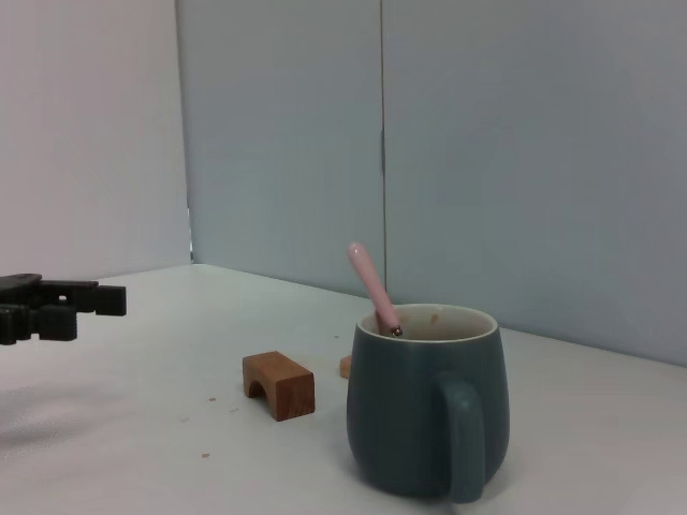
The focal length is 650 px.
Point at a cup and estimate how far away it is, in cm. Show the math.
Location: (424, 399)
Edge pixels: (348, 399), (508, 406)
Size in pixels = √((508 - 348)² + (406 - 399)²) = 160 px
Real size ≈ 8.8 cm
Distance = focal length × real size / size in pixels = 650 × 8.8 / 160 = 35.8 cm
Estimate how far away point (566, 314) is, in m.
0.60
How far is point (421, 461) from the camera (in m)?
0.33
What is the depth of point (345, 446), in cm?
40.6
